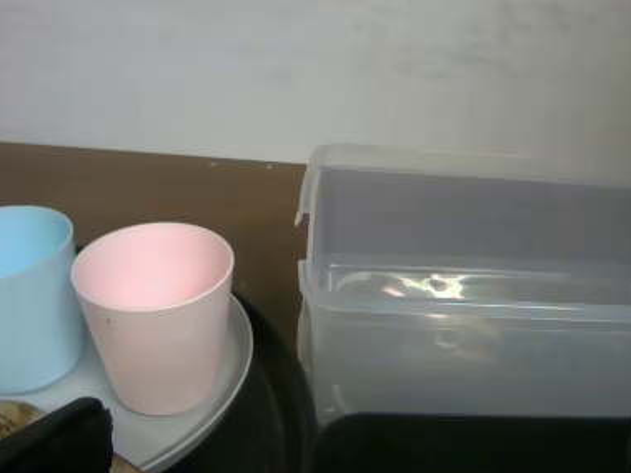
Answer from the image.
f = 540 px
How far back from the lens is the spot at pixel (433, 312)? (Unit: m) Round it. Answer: Relative to the camera, the spot at pixel (433, 312) sits at a depth of 0.24 meters.
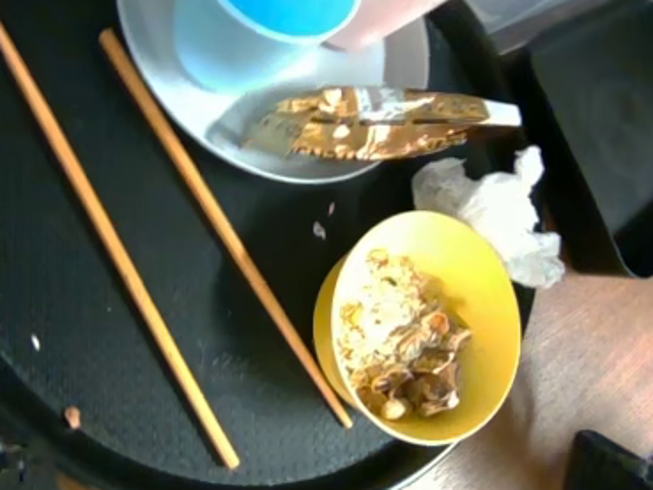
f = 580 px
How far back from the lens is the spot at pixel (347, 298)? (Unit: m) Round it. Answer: Relative to the camera, the spot at pixel (347, 298) sits at a depth of 0.31 meters.
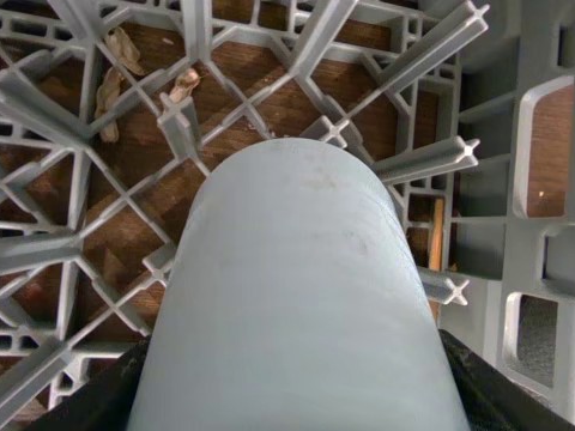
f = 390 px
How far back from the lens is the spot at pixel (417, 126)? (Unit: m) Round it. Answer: Relative to the camera, the spot at pixel (417, 126) sits at a depth of 0.24 meters.
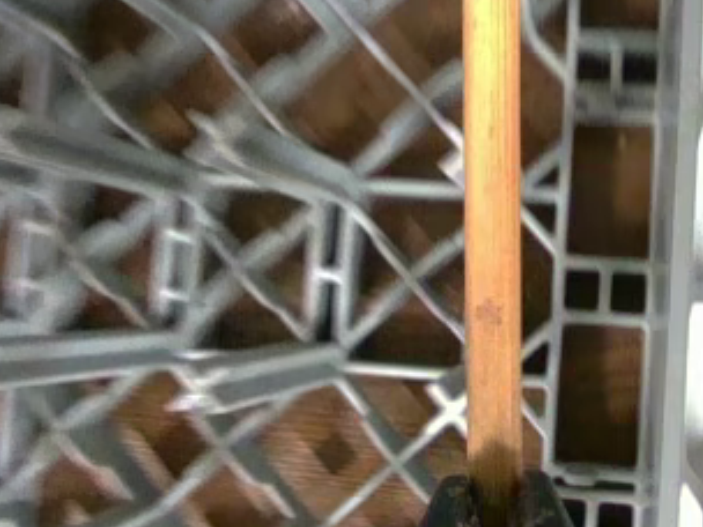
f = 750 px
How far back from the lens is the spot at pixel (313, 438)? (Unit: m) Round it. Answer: Relative to the camera, the spot at pixel (313, 438) sits at a depth of 0.25 meters.
